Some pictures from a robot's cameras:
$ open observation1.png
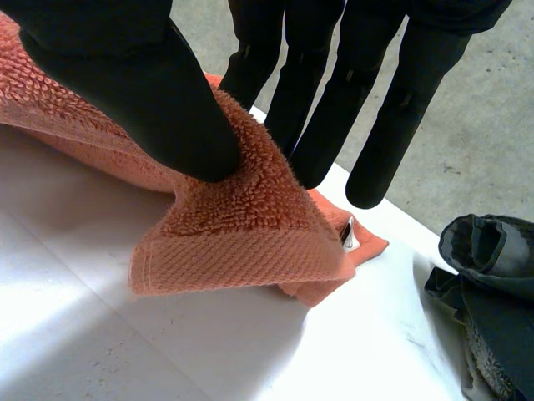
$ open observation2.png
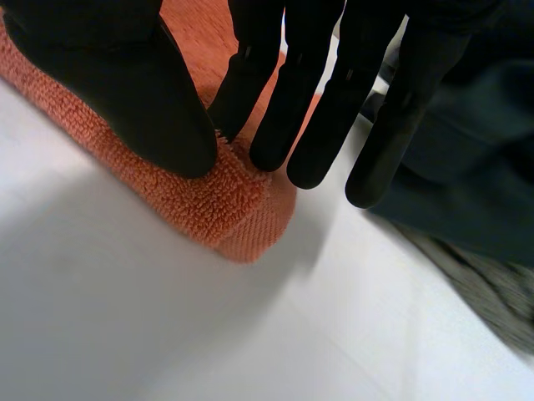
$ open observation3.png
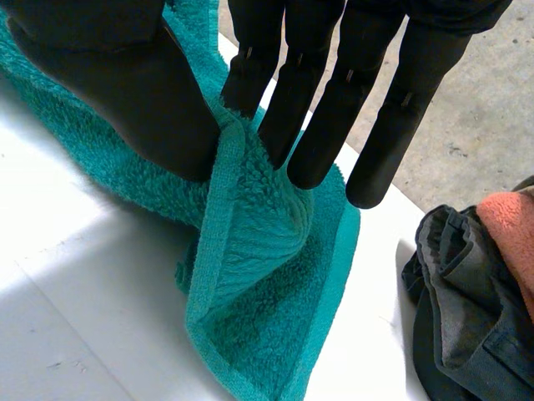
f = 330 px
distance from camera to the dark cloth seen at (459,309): 20 cm.
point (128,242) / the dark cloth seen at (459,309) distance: 20 cm.
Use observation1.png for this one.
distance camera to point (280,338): 20 cm.
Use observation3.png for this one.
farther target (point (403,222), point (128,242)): Point (403,222).
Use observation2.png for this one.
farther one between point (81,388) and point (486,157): Point (486,157).
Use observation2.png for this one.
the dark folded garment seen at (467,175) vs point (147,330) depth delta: 7 cm.
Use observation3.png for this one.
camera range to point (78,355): 11 cm.
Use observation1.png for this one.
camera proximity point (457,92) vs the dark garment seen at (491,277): The dark garment seen at (491,277).
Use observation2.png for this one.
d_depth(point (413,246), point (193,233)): 10 cm.
